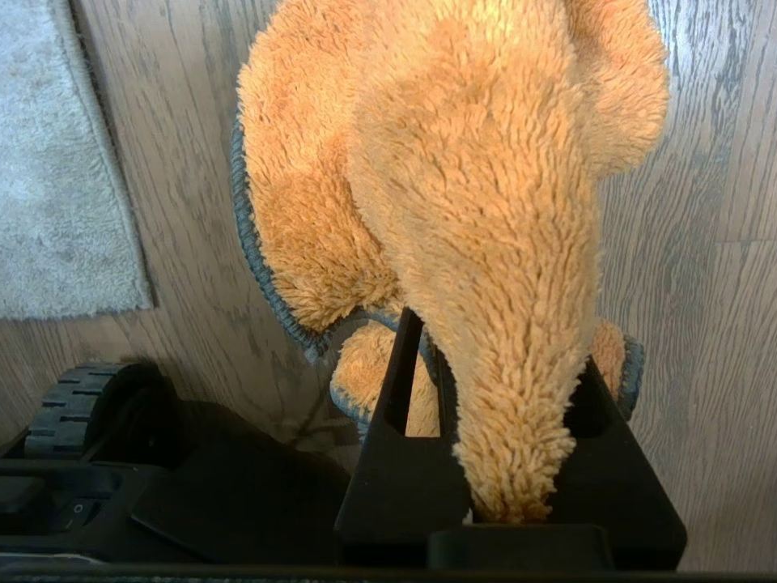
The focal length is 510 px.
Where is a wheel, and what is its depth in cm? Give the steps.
Pixel: (92, 389)
Edge pixels: (59, 378), (105, 428)
Span in the image = sqrt((105 - 59)^2 + (428 - 378)^2) = 68 px
True span ≈ 6.2 cm
Distance = focal length * true span / span in the image = 510 * 6.2 / 68 = 46.5 cm
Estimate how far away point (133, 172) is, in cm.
45.4
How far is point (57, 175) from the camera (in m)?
0.438
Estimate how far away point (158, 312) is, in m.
0.510
